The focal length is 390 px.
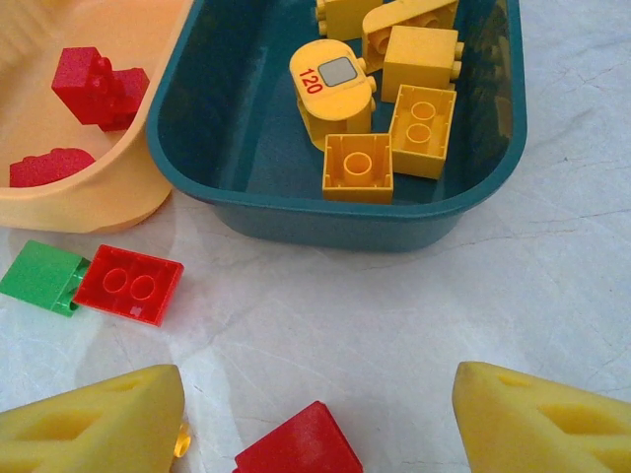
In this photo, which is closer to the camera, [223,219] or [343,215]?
[343,215]

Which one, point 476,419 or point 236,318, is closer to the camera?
point 476,419

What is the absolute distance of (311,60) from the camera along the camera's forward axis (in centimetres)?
22.4

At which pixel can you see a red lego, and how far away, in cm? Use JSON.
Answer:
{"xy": [301, 451], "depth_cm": 14.3}

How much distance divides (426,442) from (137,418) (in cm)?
13.8

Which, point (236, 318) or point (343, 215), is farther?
point (236, 318)

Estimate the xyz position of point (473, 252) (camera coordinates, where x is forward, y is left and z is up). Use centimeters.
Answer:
(20.2, -8.5, -0.8)

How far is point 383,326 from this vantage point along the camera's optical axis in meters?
0.190

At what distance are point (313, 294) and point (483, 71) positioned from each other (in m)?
0.148

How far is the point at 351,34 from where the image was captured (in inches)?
10.66

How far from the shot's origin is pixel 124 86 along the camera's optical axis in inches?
9.63

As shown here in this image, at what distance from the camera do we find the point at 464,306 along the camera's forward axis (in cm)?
19.0

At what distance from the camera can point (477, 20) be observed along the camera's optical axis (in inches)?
8.95

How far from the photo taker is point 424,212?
0.464 ft

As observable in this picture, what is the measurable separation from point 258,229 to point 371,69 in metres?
0.143

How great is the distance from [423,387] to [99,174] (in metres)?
0.174

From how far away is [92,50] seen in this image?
0.222 meters

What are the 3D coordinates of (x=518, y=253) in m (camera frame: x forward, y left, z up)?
(0.199, -0.107, -0.008)
